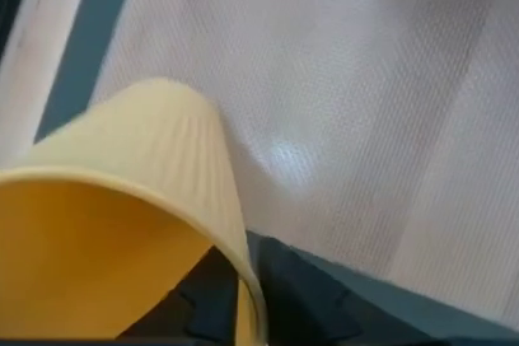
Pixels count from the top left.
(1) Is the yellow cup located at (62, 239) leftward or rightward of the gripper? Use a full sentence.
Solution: Measured against the claw, the yellow cup located at (62, 239) lies left.
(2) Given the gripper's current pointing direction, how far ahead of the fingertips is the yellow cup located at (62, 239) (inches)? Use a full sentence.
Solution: Along the tool axis, the yellow cup located at (62, 239) sits beyond the tool tip by 1.4 inches.
